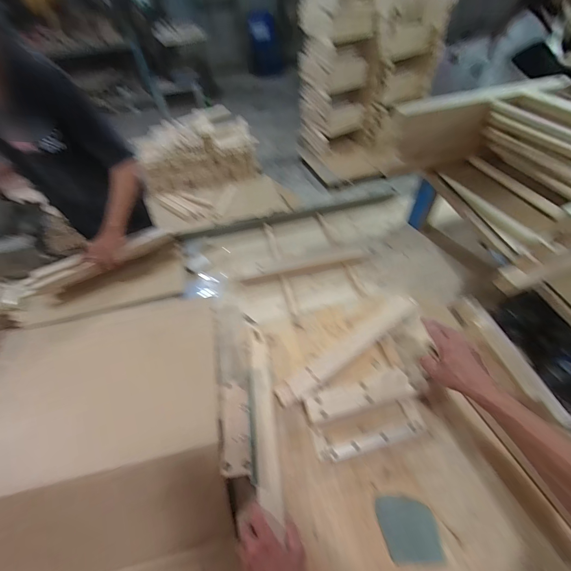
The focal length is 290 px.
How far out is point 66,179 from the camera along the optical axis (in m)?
0.96

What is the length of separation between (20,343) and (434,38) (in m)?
2.77

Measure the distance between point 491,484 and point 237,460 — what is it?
0.47 meters

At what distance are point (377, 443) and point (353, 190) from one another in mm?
2073

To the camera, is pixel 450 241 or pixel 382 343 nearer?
pixel 382 343

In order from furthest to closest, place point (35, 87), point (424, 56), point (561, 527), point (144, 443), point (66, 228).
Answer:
point (424, 56)
point (66, 228)
point (35, 87)
point (144, 443)
point (561, 527)

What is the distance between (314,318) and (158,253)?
0.56m

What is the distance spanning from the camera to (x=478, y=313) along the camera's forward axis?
67.0cm

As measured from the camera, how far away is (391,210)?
103.7 cm

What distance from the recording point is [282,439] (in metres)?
0.56

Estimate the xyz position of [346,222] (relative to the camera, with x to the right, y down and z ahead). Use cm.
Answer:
(22.0, -22.9, 103.4)

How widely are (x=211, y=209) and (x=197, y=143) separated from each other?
515 millimetres

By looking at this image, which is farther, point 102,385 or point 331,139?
point 331,139

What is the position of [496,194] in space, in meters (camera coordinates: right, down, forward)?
(0.596, -0.257, 0.805)

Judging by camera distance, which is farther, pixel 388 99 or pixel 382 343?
pixel 388 99

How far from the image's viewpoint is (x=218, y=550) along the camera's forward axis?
19.39 inches

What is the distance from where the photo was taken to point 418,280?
84.1 cm

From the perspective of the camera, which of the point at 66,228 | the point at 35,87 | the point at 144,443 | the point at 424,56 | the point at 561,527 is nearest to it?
the point at 561,527

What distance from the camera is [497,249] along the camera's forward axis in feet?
2.22

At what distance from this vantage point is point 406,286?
2.715ft

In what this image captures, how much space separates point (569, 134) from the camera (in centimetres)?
63.6

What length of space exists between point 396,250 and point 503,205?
30.3cm

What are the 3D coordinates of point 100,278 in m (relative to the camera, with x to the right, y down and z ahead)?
(-0.567, -0.022, 0.874)
